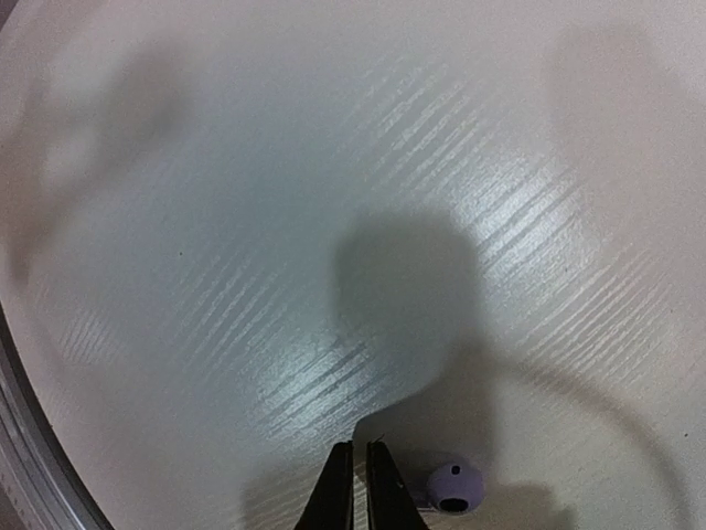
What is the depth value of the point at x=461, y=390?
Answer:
~90 mm.
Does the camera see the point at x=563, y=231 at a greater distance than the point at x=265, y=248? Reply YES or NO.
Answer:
NO.
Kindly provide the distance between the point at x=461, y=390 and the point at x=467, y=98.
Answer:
~75 mm.
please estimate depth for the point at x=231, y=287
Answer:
~108 mm.
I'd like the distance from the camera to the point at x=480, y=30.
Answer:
~87 mm.
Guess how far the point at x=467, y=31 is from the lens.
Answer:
~88 mm.
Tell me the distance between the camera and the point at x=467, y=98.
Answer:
~89 mm.
